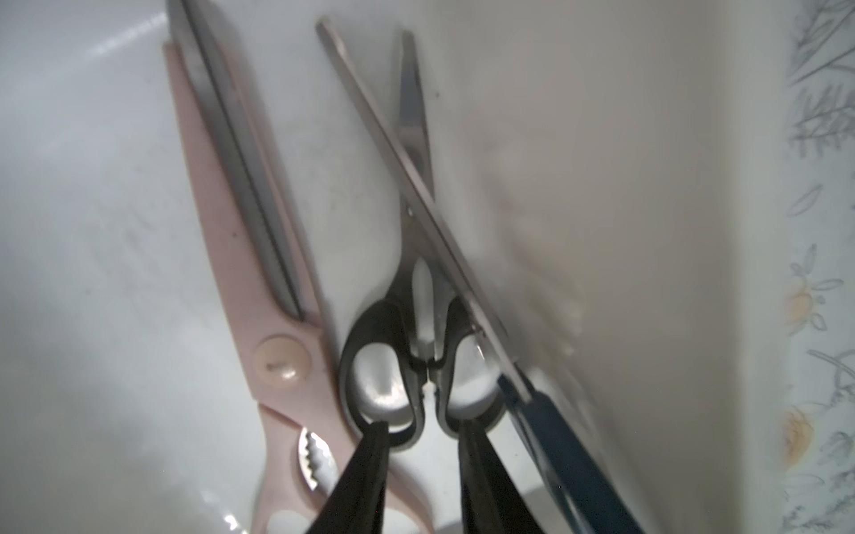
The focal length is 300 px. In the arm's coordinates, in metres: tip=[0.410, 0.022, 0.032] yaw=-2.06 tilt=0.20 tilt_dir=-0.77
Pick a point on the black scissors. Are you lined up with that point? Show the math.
Black scissors: at (384, 325)
Where the gripper would land: (423, 409)
Gap right in the picture ≈ -0.013 m
Gap up in the picture ≈ 0.031 m
Picture right, in the arm's axes = (cos(yaw), sin(yaw)) = (cos(-2.06), sin(-2.06)) = (-0.470, -0.883)
Picture up, in the arm's axes = (-sin(yaw), cos(yaw)) = (0.883, -0.470)
Move = gap right * picture right + gap up * picture up = -0.013 * (-0.470, -0.883) + 0.031 * (0.883, -0.470) = (0.033, -0.003) m
Target = tip + move = (0.410, 0.022) + (0.033, -0.003) = (0.443, 0.019) m
Distance to move = sqrt(0.033^2 + (-0.003)^2) = 0.033 m
Lined up (within 0.02 m)? 0.033 >= 0.02, so no
